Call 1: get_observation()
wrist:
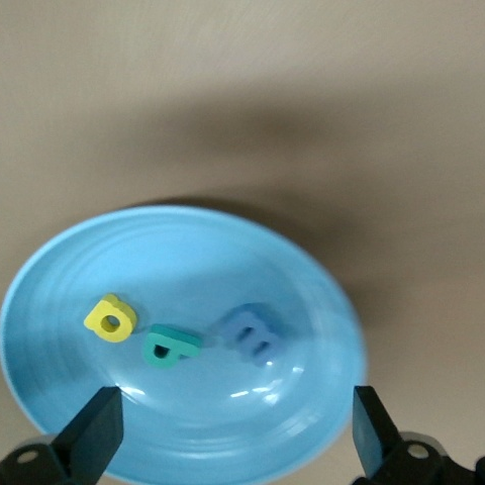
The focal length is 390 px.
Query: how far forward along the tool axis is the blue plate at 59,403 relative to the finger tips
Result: 0.070 m.
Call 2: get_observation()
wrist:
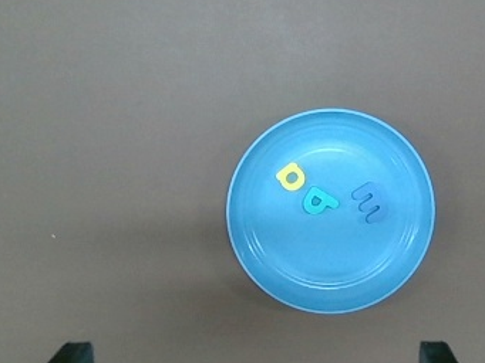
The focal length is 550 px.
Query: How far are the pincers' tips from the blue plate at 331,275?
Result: 0.387 m.
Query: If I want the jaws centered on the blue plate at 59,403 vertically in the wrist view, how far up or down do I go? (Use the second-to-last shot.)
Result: 0.040 m down.
